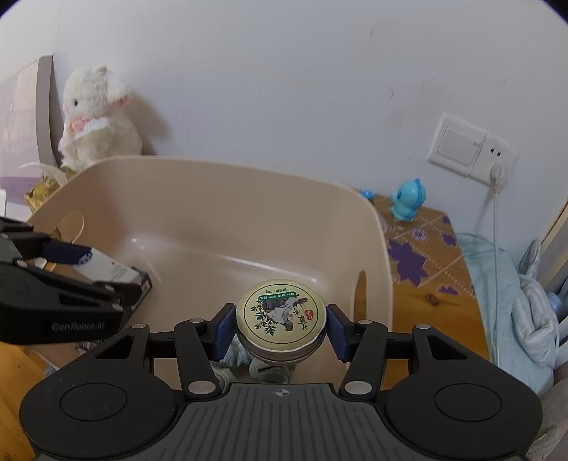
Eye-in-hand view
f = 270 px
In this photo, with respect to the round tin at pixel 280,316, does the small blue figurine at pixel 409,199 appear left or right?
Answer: right
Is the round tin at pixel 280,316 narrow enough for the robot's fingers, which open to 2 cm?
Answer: nope
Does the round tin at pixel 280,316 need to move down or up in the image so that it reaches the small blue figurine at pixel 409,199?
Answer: up
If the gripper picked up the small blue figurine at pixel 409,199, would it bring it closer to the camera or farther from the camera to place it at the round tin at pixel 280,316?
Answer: closer
